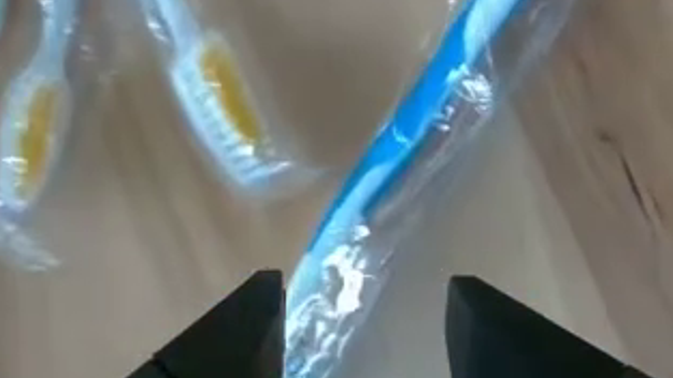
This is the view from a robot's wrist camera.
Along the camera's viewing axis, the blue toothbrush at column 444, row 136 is 6.0in out.
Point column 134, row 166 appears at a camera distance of 6.1in.
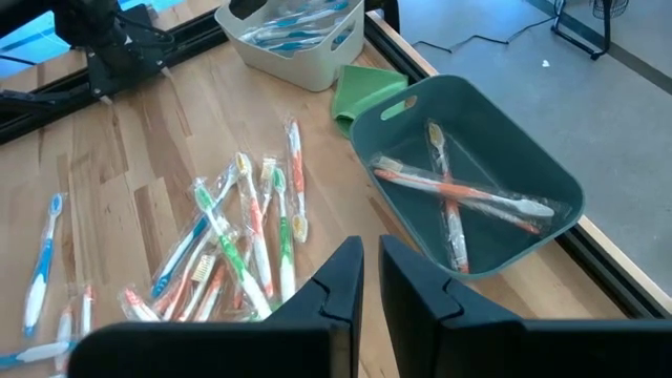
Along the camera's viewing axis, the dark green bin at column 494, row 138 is 14.0in out.
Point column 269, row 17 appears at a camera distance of 21.4in.
